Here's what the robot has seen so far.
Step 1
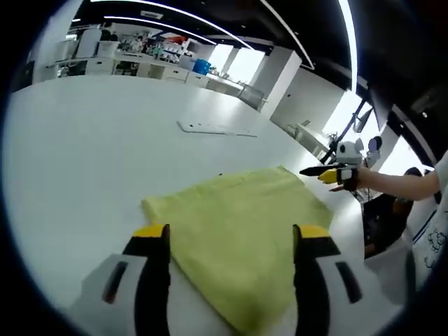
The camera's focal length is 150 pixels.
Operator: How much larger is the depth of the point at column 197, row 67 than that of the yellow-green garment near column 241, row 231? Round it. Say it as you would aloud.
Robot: one hundred ninety-seven centimetres
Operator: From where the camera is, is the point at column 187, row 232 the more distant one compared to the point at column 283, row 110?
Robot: nope
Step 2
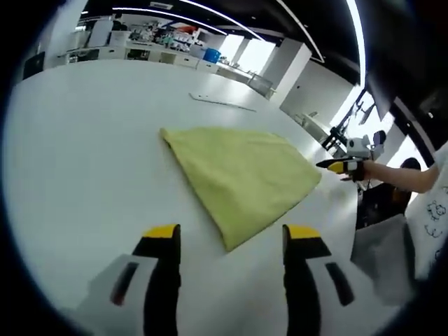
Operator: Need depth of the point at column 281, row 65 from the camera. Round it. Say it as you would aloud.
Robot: three hundred fifty-five centimetres
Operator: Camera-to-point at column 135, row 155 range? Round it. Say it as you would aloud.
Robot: seventeen centimetres
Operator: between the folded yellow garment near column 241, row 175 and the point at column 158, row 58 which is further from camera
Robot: the point at column 158, row 58
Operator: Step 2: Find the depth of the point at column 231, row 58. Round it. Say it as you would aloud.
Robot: five hundred sixty-four centimetres
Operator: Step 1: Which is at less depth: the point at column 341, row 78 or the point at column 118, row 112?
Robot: the point at column 118, row 112
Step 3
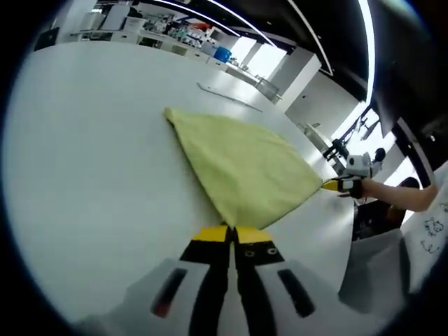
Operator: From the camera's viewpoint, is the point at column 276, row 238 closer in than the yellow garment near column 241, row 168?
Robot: yep
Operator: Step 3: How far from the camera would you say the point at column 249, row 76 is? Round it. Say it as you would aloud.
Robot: two hundred eighty-nine centimetres
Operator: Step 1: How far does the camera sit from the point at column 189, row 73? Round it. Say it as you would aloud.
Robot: one hundred ninety-two centimetres
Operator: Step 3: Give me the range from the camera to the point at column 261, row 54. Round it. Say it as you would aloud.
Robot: five hundred four centimetres
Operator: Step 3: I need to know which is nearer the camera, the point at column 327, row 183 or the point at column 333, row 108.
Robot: the point at column 327, row 183
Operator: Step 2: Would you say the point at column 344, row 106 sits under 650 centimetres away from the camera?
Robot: yep
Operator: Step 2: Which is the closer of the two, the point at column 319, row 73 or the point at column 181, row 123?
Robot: the point at column 181, row 123
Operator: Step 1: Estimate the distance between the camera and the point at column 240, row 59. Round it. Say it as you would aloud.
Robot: five hundred twenty-three centimetres
